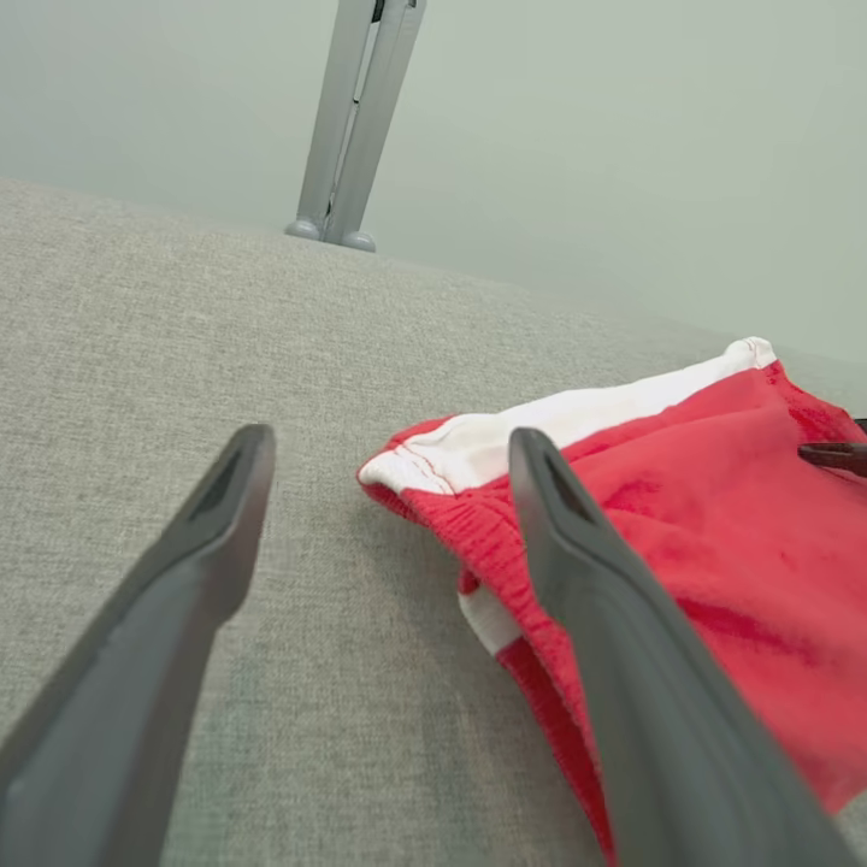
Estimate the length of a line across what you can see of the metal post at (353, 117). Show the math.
Real span ≈ 7.5 cm
Edges: (318, 109), (389, 125)
Apparent span = √((389 − 318)² + (125 − 109)²) = 73 px
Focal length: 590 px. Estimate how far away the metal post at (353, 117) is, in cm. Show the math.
Depth = focal length × real span / apparent span = 590 × 7.5 / 73 = 60.6 cm
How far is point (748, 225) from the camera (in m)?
0.75
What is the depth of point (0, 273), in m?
0.23
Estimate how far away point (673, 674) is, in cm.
6.2
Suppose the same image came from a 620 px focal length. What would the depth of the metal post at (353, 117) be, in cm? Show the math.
Depth = focal length × real span / apparent span = 620 × 7.5 / 73 = 63.7 cm
